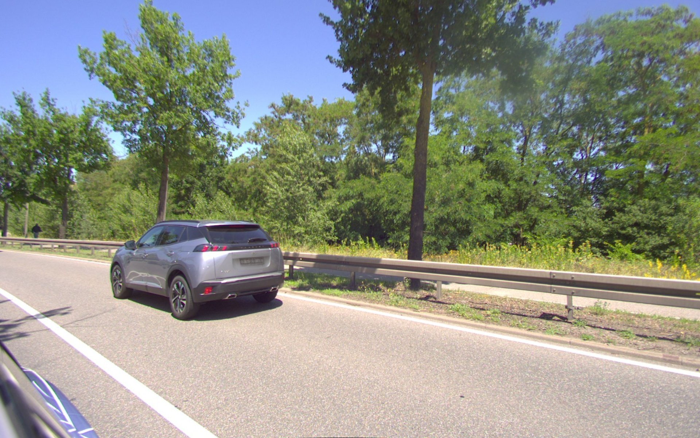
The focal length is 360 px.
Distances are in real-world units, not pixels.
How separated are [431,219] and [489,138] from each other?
5611 mm

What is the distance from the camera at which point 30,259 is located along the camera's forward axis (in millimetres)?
16954

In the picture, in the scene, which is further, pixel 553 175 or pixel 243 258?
pixel 553 175

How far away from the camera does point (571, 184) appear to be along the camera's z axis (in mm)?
18641

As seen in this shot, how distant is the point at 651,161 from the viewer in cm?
1486

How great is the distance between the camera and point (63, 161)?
21.8 metres

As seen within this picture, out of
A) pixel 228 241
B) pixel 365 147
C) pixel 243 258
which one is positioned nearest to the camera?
pixel 243 258

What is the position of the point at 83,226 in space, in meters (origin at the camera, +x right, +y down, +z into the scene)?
(-24.88, 0.76, 34.70)

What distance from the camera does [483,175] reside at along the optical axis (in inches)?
709

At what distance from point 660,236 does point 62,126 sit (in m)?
29.0

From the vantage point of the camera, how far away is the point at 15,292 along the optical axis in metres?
8.03

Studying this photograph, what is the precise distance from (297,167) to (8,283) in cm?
1298

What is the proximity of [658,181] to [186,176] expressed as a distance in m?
20.9

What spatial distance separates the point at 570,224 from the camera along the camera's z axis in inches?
597

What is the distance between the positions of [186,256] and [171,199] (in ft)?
108

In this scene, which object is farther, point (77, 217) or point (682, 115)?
point (77, 217)

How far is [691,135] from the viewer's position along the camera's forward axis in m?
14.1

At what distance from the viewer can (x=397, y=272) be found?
258 inches

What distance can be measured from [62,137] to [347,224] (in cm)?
1762

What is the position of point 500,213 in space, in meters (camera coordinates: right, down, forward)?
(7.91, -0.19, 18.44)

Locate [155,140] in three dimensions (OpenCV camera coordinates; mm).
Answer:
(-7415, -2931, 14237)

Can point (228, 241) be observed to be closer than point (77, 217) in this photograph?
Yes

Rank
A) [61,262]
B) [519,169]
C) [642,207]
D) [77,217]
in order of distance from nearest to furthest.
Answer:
[642,207], [61,262], [519,169], [77,217]
